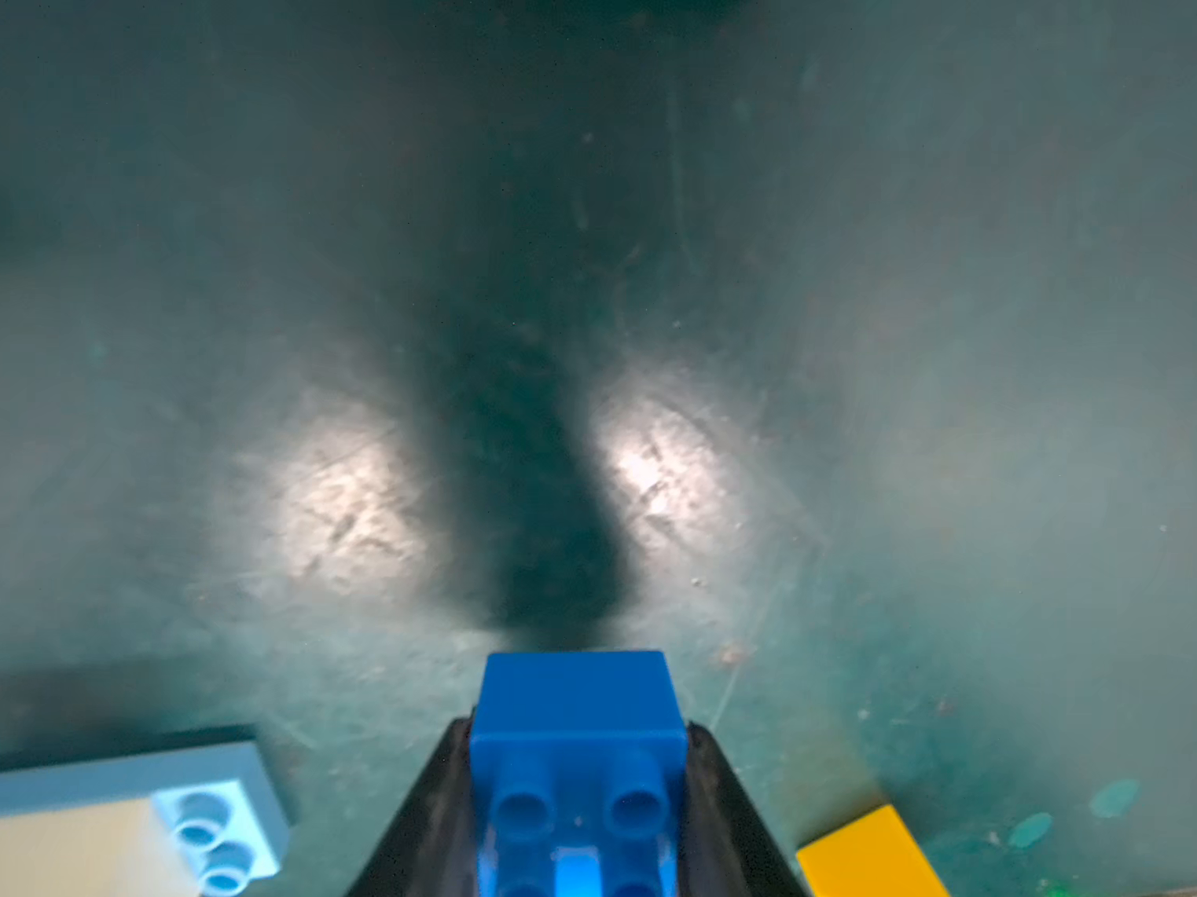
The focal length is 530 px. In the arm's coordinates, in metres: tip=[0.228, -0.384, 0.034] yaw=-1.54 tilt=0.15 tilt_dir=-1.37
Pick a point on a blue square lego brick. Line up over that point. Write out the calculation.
Blue square lego brick: at (574, 709)
Where the gripper would land: (580, 756)
Offset right in the image ≈ -0.002 m
Offset up in the image ≈ 0.022 m
Image right, in the arm's axes = (cos(yaw), sin(yaw)) = (cos(-1.54), sin(-1.54)) = (0.031, -1.000)
Image up, in the arm's axes = (-sin(yaw), cos(yaw)) = (1.000, 0.031)
Move = offset right · image right + offset up · image up = -0.002 · (0.031, -1.000) + 0.022 · (1.000, 0.031) = (0.022, 0.003) m
Goal = tip + move = (0.228, -0.384) + (0.022, 0.003) = (0.250, -0.381) m
Length of the move = √(0.022² + 0.003²) = 0.022 m
Lined up to begin with (within 0.02 m)? 0.022 ≥ 0.02, so no
